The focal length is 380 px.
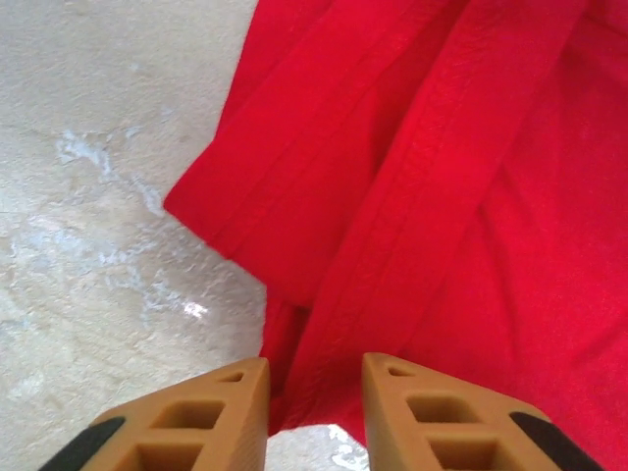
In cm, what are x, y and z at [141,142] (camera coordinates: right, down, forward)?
(-5.0, -2.7, 11.3)

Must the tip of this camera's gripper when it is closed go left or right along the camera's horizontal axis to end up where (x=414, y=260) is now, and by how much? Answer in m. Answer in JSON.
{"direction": "right", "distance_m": 0.027}

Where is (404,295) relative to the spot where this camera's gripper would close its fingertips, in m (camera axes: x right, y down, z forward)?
(0.024, -0.018, 0.007)

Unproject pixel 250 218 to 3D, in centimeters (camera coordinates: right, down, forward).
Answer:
(-1.6, -0.4, 10.6)

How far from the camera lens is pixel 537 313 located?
106mm

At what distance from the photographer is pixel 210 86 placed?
11.0cm

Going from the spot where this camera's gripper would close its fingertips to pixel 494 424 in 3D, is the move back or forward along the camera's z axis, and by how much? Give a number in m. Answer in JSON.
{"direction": "back", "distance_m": 0.033}

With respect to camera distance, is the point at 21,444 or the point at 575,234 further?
the point at 21,444

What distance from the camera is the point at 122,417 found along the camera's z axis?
65 millimetres

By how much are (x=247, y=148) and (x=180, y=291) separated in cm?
4.8

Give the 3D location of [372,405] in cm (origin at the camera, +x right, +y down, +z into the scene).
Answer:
(1.3, 3.7, 8.1)

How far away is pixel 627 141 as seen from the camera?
102 mm

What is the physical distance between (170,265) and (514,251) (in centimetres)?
10.0

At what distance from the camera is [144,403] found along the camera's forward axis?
6.9cm

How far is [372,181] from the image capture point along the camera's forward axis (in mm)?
106

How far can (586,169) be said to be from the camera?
0.10 m

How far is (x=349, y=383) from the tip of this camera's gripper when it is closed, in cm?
1.3

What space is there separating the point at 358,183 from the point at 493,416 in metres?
0.06

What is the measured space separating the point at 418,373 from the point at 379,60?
0.264 ft

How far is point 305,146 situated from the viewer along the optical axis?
0.10 meters

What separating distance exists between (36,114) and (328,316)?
0.348 ft

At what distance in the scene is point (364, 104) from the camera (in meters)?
0.10

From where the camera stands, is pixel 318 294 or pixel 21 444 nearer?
pixel 318 294
